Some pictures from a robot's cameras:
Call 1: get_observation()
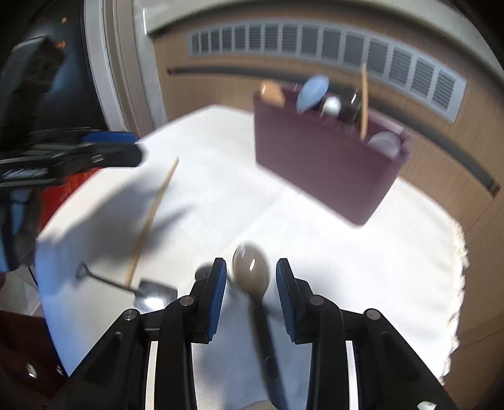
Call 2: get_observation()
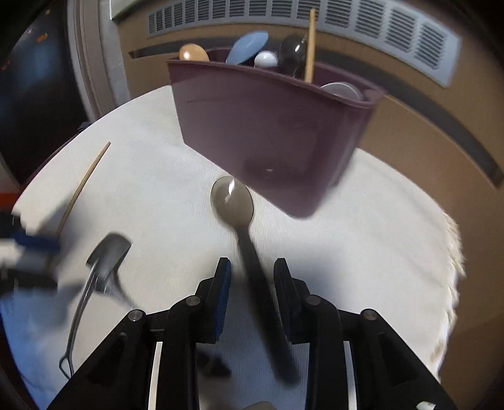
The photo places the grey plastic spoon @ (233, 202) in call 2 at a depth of 15.0 cm.
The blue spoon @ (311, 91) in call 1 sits 20.2 cm from the camera.
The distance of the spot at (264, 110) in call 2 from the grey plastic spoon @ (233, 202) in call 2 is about 7.6 cm.
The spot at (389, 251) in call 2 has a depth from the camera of 13.7 cm.
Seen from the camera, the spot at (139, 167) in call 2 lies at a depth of 18.7 cm.
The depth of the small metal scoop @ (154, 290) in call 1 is 16.1 cm.
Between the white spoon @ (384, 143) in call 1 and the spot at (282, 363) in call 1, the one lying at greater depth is the white spoon @ (384, 143) in call 1.
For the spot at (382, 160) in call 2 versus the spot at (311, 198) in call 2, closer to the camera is the spot at (311, 198) in call 2.
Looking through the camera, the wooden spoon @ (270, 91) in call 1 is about 20.5 cm away.
